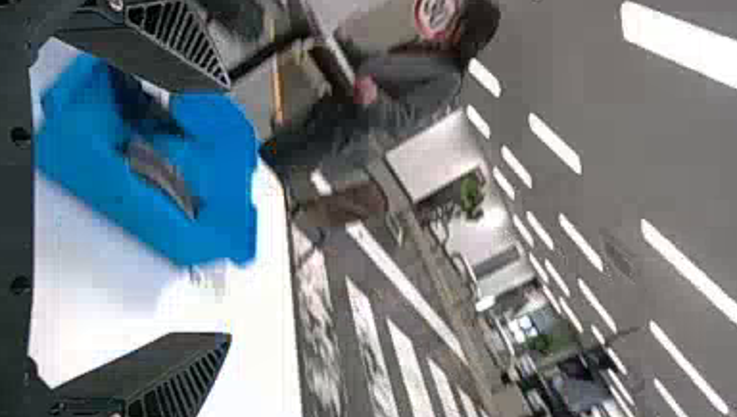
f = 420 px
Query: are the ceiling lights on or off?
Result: they're on
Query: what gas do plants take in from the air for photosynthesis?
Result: carbon dioxide
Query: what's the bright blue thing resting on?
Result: it's resting on a white surface, like a tabletop.
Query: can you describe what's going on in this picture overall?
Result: it's a tilted, blurry view of a big indoor room, with black gripper fingers at the left edge and a bright blue object on a white surface between them. a person in dark clothes is near the top, and there are desks or benches and some greenery further back. rows of bright strip lights run along the grey ceiling.
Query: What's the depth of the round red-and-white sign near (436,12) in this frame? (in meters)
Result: 3.74 m.
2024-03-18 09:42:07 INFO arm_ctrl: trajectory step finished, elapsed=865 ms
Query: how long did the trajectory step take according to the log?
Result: 865 ms
